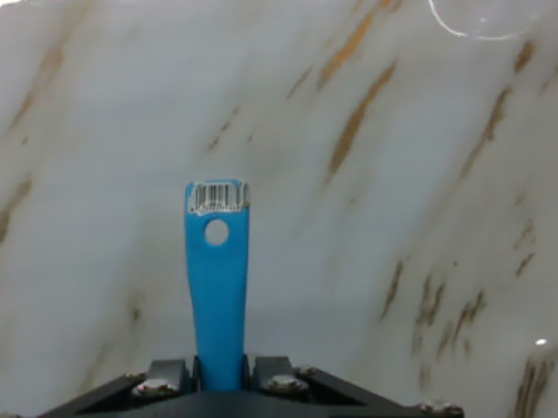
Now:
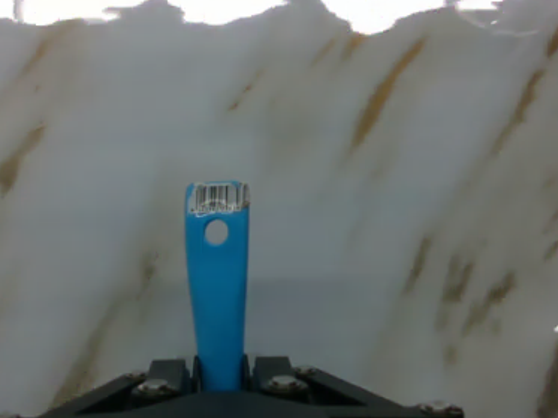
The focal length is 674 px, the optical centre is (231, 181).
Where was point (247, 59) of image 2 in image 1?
[223, 96]
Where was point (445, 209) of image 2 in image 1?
[417, 231]
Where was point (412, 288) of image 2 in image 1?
[387, 309]
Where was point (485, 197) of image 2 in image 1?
[456, 217]
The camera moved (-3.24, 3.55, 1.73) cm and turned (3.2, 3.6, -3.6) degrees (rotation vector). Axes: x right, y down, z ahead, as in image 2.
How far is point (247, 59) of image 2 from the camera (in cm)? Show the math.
Same point in image 1: (223, 96)
Lens distortion: small
Corrected for the turn = (223, 96) rotated by (-3.2, -3.6, 3.6) degrees = (185, 132)
Shift in y = 132 − 59 = 73 px
Pixels from centre = 132 − 181 = -49 px
Depth = (focal length × move down − pixels from centre × move ahead) / shift = (674 × 3.55 − (-49) × 1.73) / 73 = (2392.7 − (-84.77)) / 73 = 2477.47 / 73 = 33.9 cm
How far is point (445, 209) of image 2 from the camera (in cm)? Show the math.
Same point in image 1: (417, 231)
Lens distortion: small
Corrected for the turn = (417, 231) rotated by (-3.2, -3.6, 3.6) degrees = (369, 278)
Shift in x = 369 − 445 = -76 px
Pixels from centre = 369 − 231 = 138 px
Depth = (focal length × move right − pixels from centre × move ahead) / shift = (674 × (-3.24) − 138 × 1.73) / (-76) = (-2183.76 − 238.74) / (-76) = -2422.5 / (-76) = 31.9 cm
